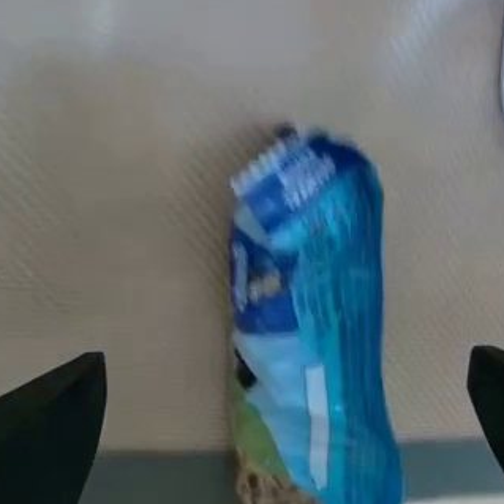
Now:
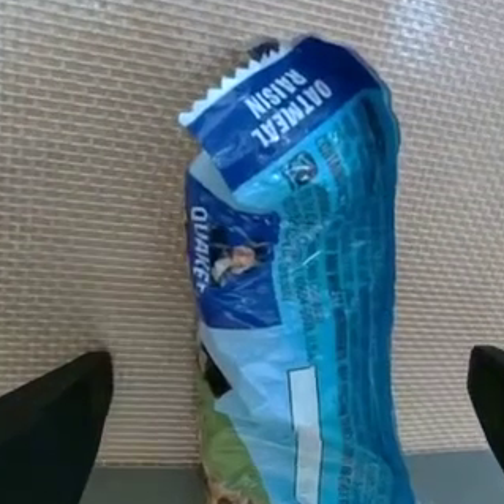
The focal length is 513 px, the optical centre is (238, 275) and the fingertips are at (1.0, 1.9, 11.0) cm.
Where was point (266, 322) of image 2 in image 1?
[287, 331]
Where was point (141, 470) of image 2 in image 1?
[182, 453]
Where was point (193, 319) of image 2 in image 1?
[223, 328]
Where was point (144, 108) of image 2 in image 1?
[187, 168]
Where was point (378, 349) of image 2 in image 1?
[372, 352]
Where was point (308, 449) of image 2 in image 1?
[319, 432]
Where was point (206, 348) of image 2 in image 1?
[238, 351]
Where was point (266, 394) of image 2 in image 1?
[287, 387]
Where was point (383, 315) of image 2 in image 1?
[374, 325]
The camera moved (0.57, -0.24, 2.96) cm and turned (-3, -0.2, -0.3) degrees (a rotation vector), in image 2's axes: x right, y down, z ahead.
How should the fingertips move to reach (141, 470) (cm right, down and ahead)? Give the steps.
In image 1: (182, 453)
Lens distortion: small
Corrected for the turn = (182, 453) rotated by (3, 0.2, 0.3) degrees = (184, 423)
Shift in y = 423 − 470 = -47 px
Pixels from centre = 423 − 275 = 148 px
Depth = (focal length × move down − pixels from centre × move ahead) ÷ shift = (513 × (-0.24) − 148 × 2.96) ÷ (-47) = (-123.12 − 438.08) ÷ (-47) = -561.2 ÷ (-47) = 11.9 cm
Right of the camera = (x − centre x) × depth ÷ focal length = (141 − 238) × 11.9 ÷ 513 = -2.3 cm
Down from the camera = (y − centre y) × depth ÷ focal length = (470 − 275) × 11.9 ÷ 513 = 4.5 cm
From the fingertips = (right, down, depth) − fingertips = (-2.3, 4.5, 11.9) − (1.0, 1.9, 11.0) = (-3.3, 2.6, 0.9) cm
Between the fingers? no
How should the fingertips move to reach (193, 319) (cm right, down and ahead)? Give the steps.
In image 1: (223, 328)
Lens distortion: small
Corrected for the turn = (223, 328) rotated by (3, 0.2, 0.3) degrees = (225, 301)
Shift in x = 225 − 193 = 32 px
Pixels from centre = 225 − 238 = -13 px
Depth = (focal length × move right − pixels from centre × move ahead) ÷ shift = (513 × 0.57 − (-13) × 2.96) ÷ 32 = (292.41 − (-38.48)) ÷ 32 = 330.89 ÷ 32 = 10.3 cm
Right of the camera = (x − centre x) × depth ÷ focal length = (193 − 238) × 10.3 ÷ 513 = -0.9 cm
Down from the camera = (y − centre y) × depth ÷ focal length = (319 − 275) × 10.3 ÷ 513 = 0.9 cm
From the fingertips = (right, down, depth) − fingertips = (-0.9, 0.9, 10.3) − (1.0, 1.9, 11.0) = (-1.9, -1.0, -0.7) cm
Between the fingers? maybe
